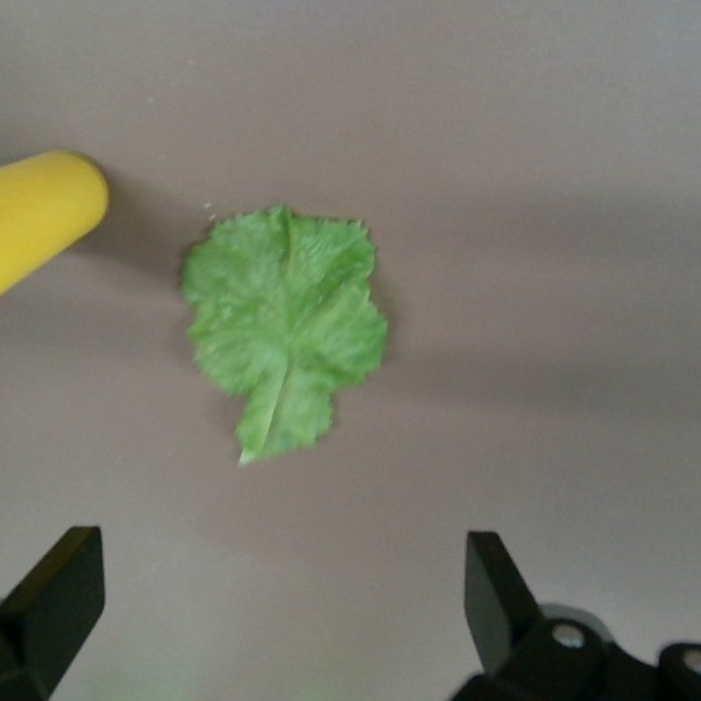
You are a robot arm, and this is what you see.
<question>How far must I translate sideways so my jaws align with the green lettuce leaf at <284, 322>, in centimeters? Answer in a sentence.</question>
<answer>With respect to the gripper tips, the lateral displacement of the green lettuce leaf at <284, 322> is 1.4 cm left.</answer>
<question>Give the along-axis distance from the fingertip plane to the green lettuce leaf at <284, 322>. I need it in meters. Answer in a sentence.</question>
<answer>Along the gripper's pointing direction, the green lettuce leaf at <284, 322> lies ahead of the fingertips by 0.194 m.</answer>
